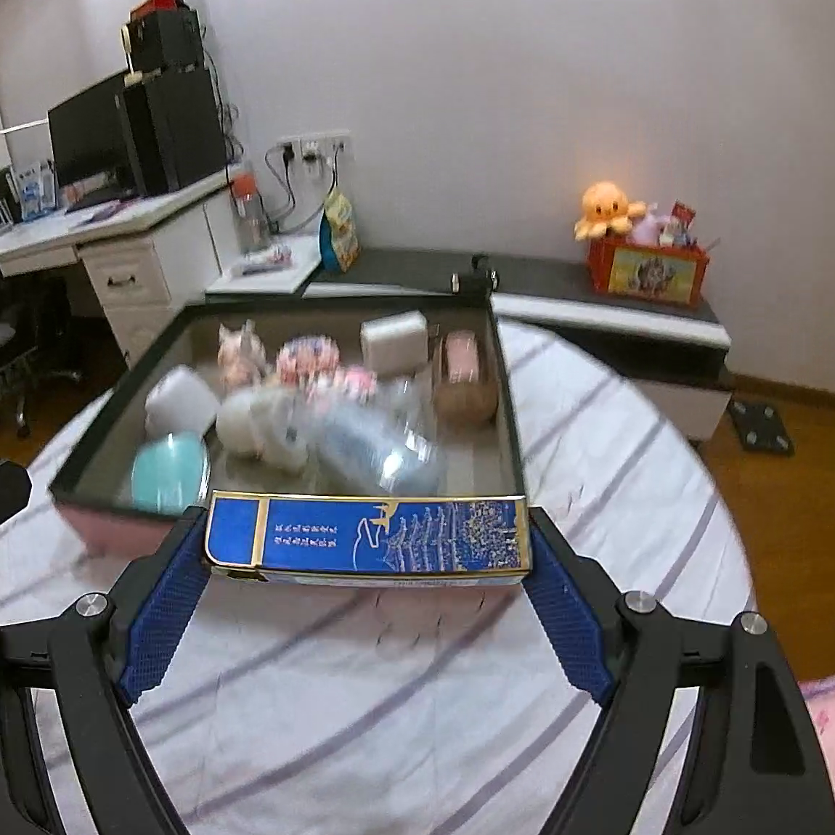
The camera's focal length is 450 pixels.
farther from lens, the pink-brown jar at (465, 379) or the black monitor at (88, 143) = black monitor
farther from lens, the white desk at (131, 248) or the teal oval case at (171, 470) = white desk
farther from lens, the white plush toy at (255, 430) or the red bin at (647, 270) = red bin
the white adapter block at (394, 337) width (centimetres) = 5.5
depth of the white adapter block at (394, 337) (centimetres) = 34.8
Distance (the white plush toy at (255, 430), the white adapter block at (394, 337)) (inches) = 5.3
